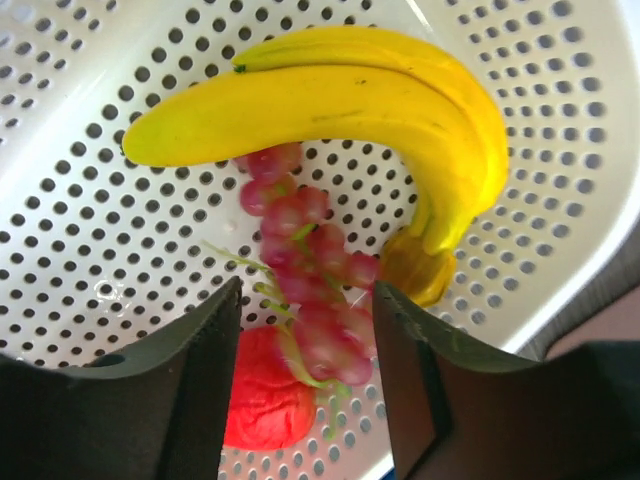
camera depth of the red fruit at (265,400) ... 18.5 cm
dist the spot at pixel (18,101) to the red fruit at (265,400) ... 16.5 cm
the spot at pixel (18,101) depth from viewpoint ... 15.5 cm
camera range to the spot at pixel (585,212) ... 17.8 cm
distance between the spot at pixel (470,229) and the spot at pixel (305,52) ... 13.3 cm
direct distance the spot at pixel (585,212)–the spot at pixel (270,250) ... 14.7 cm
